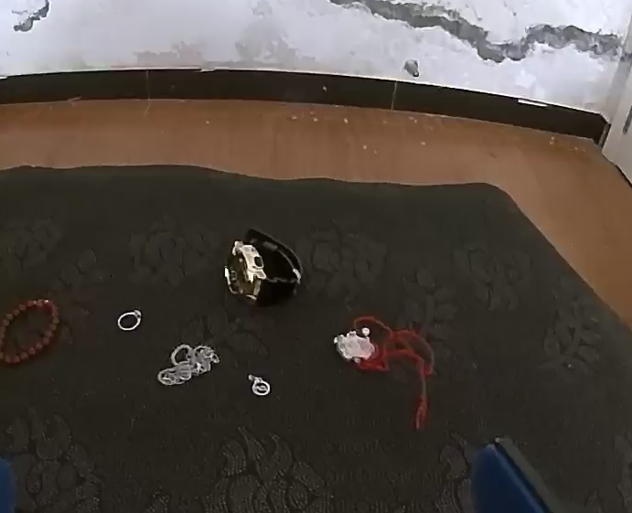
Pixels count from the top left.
The z-distance from the camera to pixel [416, 154] is 1.64 metres.
As for pixel [302, 58] and pixel [89, 456], the farther away is pixel [302, 58].
Looking through the camera, pixel [123, 257] is about 0.52 metres away.
